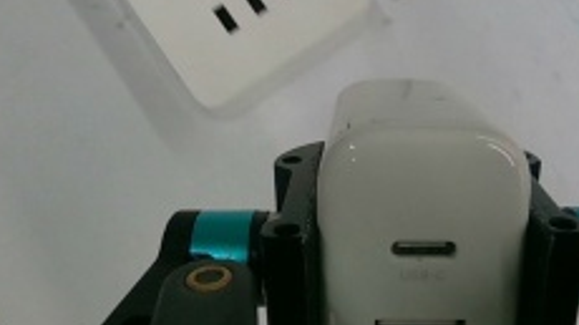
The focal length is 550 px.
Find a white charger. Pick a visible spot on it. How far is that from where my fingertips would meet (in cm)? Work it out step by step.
Where the fingertips would meet: pixel (386, 197), depth ≈ 11.2 cm
White charger: pixel (424, 175), depth ≈ 7.8 cm
Ahead = object depth - fingertip depth = 7.8 - 11.2 = -3.4 cm
Right of the fingertips ≈ 0.3 cm
Down from the fingertips ≈ -0.6 cm
Straight-line distance = sqrt(ahead^2 + right^2 + down^2) = sqrt((-3.4)^2 + 0.3^2 + (-0.6)^2) = 3.5 cm
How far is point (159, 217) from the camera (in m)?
0.247
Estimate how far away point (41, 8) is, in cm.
25.0
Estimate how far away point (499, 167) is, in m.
0.078
